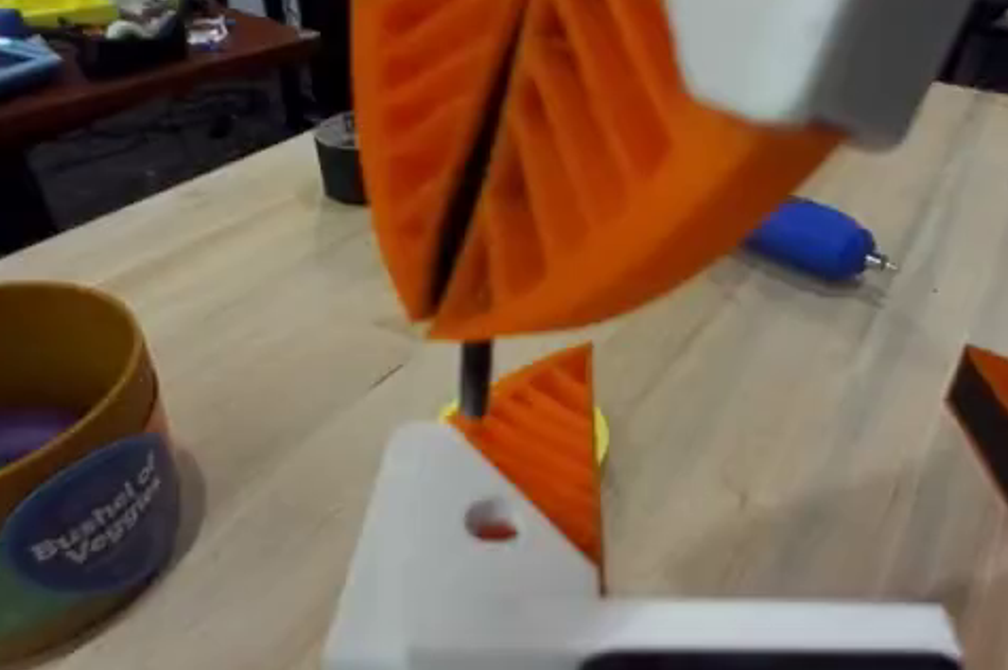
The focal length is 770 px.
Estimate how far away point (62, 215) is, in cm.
246.5
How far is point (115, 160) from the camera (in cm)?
281.3
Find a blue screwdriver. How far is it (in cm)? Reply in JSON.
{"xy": [809, 238], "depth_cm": 52.3}
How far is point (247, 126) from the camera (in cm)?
310.9
